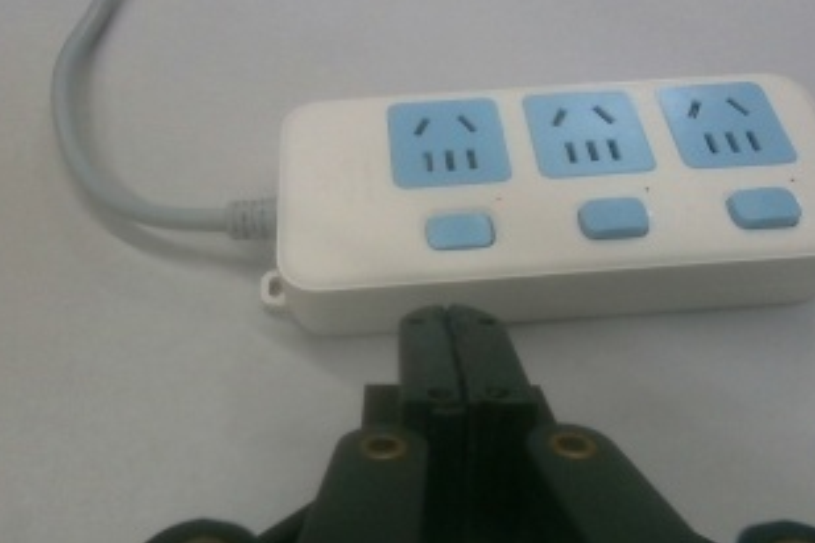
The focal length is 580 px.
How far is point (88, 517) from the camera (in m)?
0.152
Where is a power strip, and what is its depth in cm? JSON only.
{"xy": [652, 196], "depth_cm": 15.9}
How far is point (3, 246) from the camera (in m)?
0.192
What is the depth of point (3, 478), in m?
0.157
